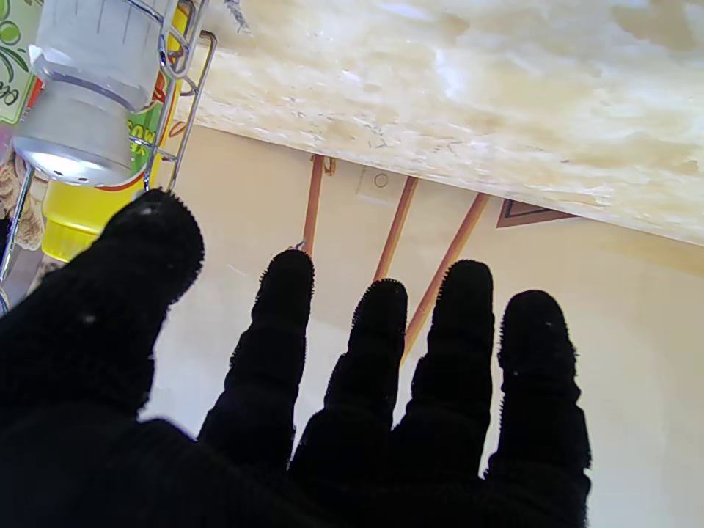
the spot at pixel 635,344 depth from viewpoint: 35.4cm
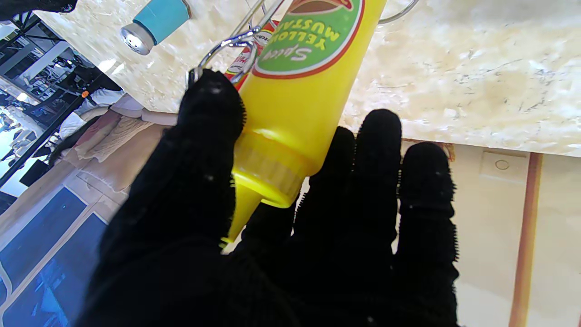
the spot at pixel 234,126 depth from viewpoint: 8.4cm
